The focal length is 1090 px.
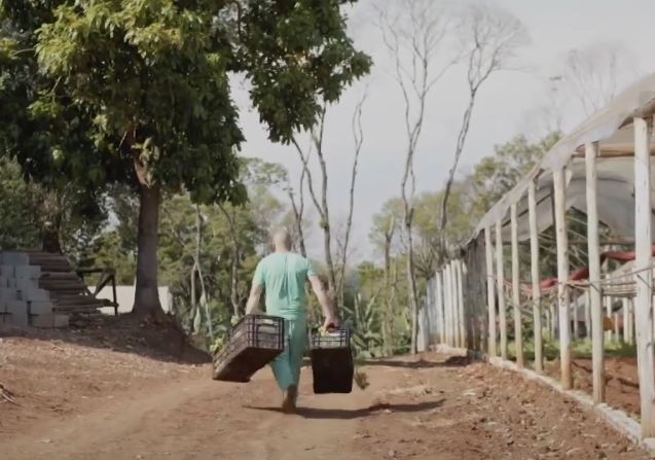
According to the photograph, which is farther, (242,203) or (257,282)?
(242,203)

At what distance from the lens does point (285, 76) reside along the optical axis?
19094 mm

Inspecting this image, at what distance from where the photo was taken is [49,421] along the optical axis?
9.22 meters

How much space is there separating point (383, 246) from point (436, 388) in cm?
4108

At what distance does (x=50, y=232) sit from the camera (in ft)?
84.6

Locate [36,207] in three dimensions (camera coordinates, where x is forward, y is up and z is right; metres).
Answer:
(28.77, 0.60, -7.69)

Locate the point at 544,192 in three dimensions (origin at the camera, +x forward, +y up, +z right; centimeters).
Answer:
(1638, 56, 326)

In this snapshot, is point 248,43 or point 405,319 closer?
point 248,43

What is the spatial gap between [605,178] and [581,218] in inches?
456

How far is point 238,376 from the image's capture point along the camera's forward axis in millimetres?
9688

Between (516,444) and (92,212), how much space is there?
16131 millimetres

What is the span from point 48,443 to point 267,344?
6.48 ft

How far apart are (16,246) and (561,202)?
74.6ft

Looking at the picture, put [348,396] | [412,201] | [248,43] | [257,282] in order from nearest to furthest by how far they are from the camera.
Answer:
[257,282], [348,396], [248,43], [412,201]

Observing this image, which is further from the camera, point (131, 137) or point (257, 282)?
point (131, 137)

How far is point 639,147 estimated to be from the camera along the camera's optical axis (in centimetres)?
761

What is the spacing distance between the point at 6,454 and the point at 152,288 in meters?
13.7

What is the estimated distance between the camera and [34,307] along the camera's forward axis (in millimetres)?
18641

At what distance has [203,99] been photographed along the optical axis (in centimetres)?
1827

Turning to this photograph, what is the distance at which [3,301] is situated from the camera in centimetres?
1862

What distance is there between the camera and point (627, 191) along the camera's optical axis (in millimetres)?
16062

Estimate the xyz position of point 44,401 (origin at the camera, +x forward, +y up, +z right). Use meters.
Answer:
(10.49, -1.65, -2.72)

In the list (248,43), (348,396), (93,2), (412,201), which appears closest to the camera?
(348,396)
